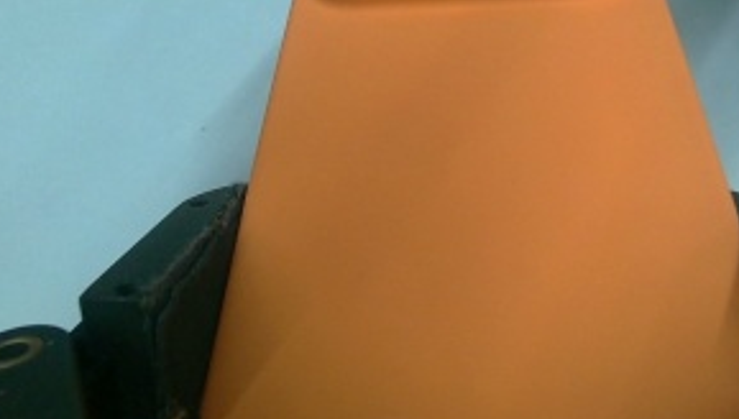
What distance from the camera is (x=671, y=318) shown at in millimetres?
65

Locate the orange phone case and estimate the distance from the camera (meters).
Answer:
[479,208], 0.075 meters

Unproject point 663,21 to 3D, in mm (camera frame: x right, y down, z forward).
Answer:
(48, -31, 85)

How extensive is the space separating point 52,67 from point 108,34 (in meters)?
0.02

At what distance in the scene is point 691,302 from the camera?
65 mm

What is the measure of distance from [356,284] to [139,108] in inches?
5.61

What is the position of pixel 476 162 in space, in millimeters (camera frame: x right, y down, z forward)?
(16, -7, 79)

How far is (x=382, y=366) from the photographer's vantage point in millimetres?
68

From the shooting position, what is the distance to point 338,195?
0.266 ft

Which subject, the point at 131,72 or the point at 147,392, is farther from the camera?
the point at 131,72

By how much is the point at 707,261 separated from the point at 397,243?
4.0 centimetres

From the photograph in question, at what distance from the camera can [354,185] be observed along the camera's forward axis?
81mm

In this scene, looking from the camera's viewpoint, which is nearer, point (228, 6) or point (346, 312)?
point (346, 312)

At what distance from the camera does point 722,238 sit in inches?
2.70

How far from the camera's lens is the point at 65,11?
0.21 meters

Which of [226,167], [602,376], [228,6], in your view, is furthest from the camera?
[228,6]

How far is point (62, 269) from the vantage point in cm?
17.0
